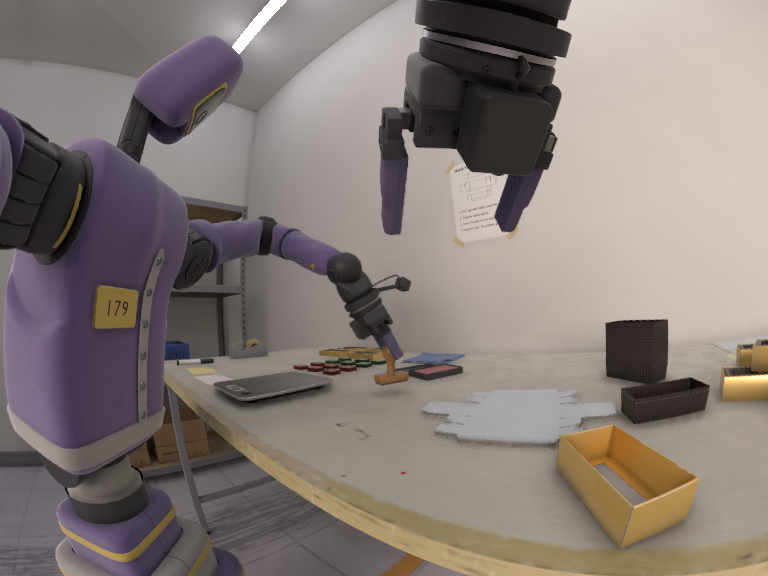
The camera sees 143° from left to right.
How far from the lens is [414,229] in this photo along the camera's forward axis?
1.179m

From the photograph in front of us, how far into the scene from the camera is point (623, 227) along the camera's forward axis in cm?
69.6

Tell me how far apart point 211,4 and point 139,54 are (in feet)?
2.296

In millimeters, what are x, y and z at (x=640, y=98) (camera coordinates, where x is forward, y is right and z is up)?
(608, 820, 605)

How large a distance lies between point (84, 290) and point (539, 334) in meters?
1.017

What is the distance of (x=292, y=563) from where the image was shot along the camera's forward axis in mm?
759

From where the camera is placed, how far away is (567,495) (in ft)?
0.565

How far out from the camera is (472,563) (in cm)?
13.4

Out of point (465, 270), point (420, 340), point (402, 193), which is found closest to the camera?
point (402, 193)

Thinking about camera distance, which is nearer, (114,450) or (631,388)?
(114,450)

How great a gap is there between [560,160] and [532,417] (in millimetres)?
829

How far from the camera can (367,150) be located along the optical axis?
135.9 centimetres

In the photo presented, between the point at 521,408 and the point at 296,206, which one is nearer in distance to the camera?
the point at 521,408

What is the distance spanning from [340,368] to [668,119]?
1.270m

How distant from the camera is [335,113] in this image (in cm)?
153.5

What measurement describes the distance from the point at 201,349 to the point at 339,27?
92.28 inches

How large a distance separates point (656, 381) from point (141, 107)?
0.858 m

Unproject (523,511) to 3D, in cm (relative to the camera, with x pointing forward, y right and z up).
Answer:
(16.8, 10.2, -16.3)

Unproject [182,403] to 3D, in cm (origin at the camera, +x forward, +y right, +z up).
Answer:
(168.0, -136.4, -78.2)

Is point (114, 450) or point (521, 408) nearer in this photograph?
point (114, 450)

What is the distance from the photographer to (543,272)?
33.92 inches

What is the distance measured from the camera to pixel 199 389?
22.30 inches

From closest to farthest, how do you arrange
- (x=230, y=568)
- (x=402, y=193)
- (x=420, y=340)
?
(x=402, y=193), (x=230, y=568), (x=420, y=340)
